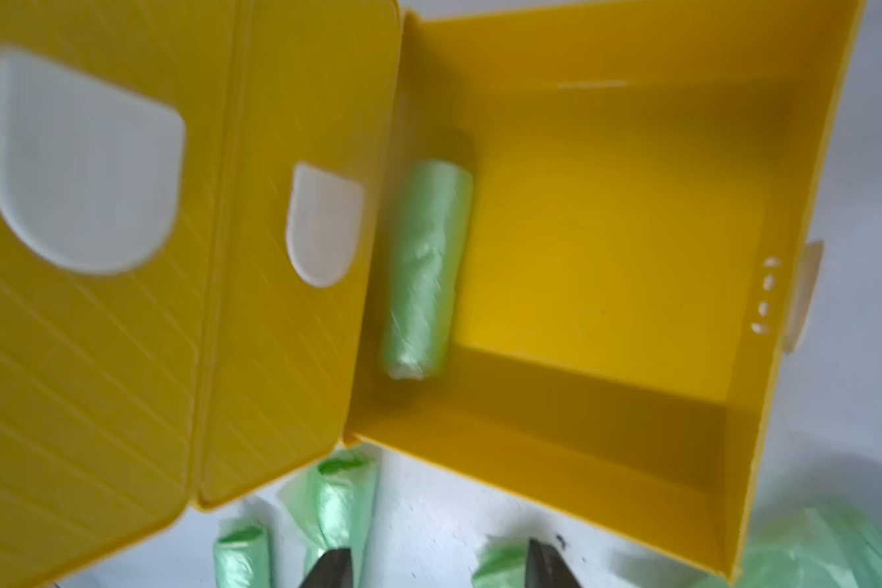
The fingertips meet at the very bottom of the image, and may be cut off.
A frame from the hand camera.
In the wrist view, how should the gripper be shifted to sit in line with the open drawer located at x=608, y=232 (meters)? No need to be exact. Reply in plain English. For the TCP to aim directly at the open drawer located at x=608, y=232, the required in-plane correction is 0.08 metres to the right and 0.02 metres up.
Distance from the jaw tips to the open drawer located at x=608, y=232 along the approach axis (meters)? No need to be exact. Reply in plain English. Looking down the gripper's axis, the fingertips are behind the open drawer located at x=608, y=232 by 0.16 metres.
